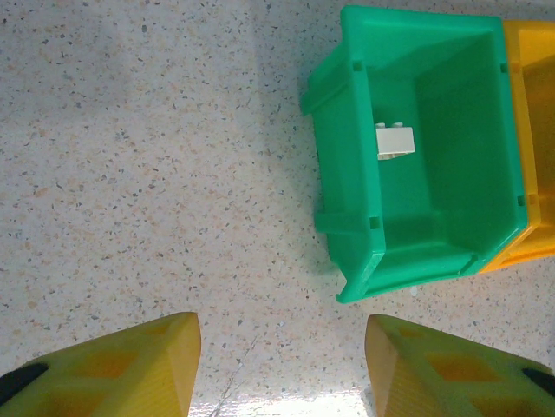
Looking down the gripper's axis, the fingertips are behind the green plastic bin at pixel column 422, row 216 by 19 cm.
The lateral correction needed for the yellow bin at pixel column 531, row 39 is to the right.
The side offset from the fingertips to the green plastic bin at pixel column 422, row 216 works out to 12 cm right.
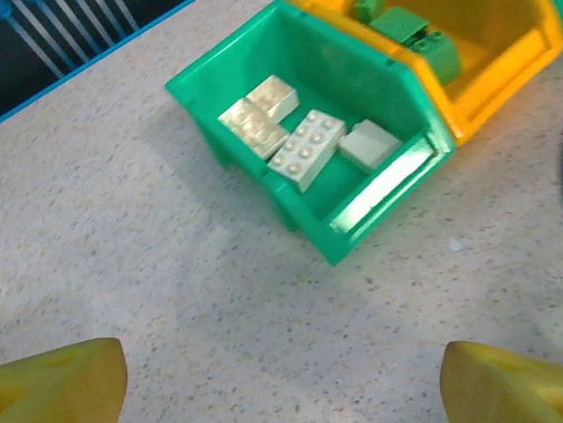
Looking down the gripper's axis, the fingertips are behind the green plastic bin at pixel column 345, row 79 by 27 cm.
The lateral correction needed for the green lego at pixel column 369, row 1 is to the right.
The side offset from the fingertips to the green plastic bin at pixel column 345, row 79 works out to 5 cm right.
